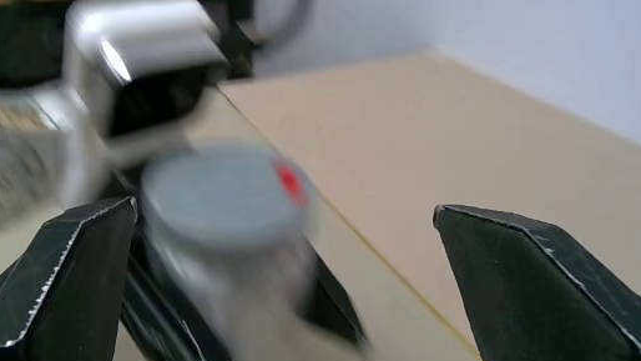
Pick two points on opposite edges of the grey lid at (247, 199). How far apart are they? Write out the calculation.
Physical span ≈ 5.0 cm
Edge pixels: (142, 199), (311, 199)
Span in the image = 311 − 142 = 169 px
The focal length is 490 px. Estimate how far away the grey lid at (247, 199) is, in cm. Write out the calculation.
Distance = focal length × physical span ÷ span in the image = 490 × 5.0 ÷ 169 = 14.5 cm
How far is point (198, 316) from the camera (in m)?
0.127
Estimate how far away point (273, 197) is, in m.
0.138
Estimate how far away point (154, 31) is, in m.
0.150
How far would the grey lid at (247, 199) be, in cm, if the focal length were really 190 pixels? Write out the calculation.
Distance = focal length × physical span ÷ span in the image = 190 × 5.0 ÷ 169 = 5.6 cm
